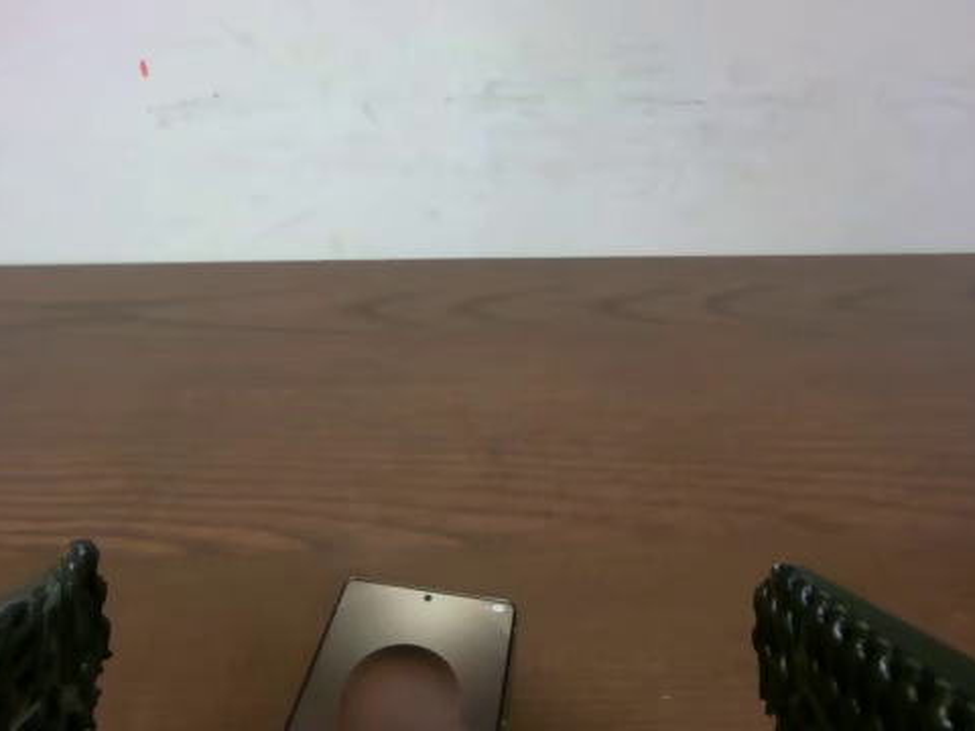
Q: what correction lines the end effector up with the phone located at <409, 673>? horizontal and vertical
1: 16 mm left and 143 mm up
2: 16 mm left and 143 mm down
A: 2
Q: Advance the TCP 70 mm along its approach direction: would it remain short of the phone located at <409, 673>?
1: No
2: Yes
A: 2
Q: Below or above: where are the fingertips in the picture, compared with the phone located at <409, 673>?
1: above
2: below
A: 1
